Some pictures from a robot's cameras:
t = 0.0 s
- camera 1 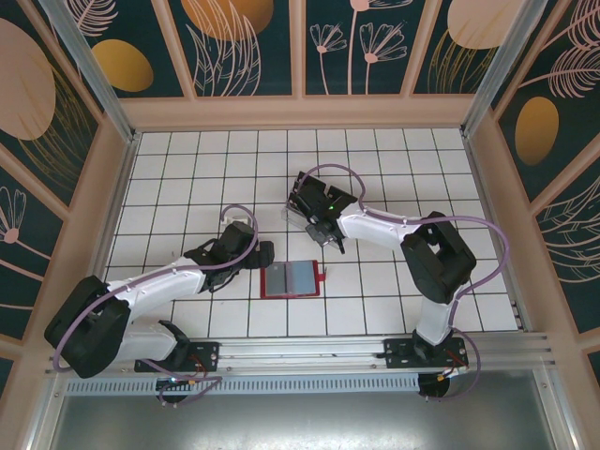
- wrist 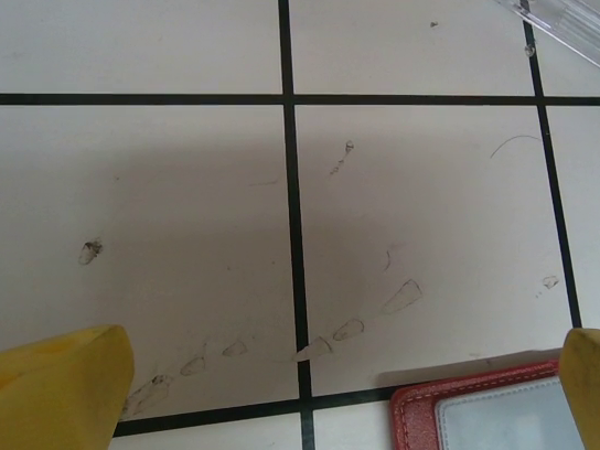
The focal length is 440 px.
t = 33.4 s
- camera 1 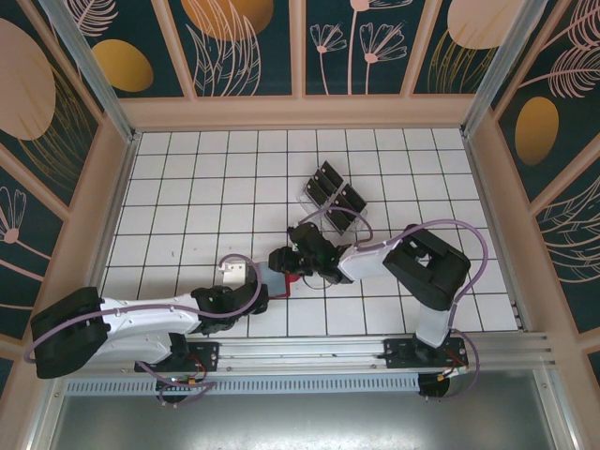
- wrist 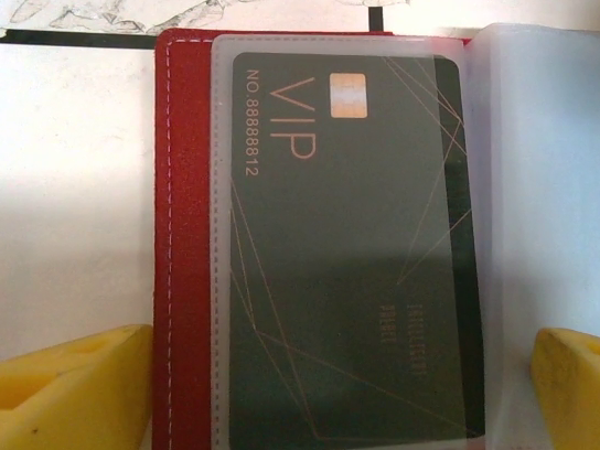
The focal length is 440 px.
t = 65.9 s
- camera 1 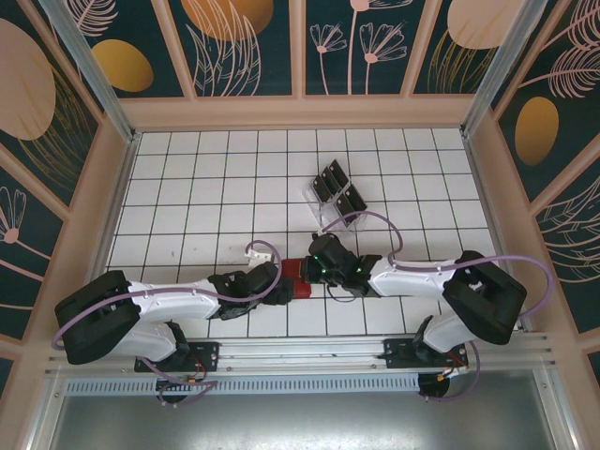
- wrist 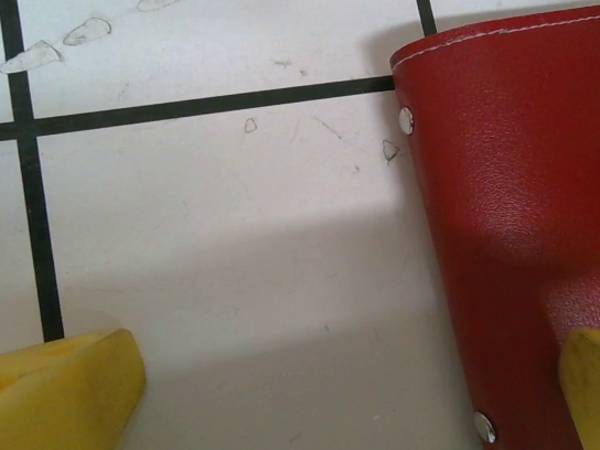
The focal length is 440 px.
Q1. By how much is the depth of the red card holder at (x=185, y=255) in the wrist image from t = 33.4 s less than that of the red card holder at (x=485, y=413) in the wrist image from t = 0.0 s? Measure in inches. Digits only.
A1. 2.0

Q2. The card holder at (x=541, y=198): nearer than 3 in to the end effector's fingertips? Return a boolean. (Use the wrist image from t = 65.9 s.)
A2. true

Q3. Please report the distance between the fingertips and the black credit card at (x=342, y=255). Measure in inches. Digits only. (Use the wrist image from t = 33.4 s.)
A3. 0.8

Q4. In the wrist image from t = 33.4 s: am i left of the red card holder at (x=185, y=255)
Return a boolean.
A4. false

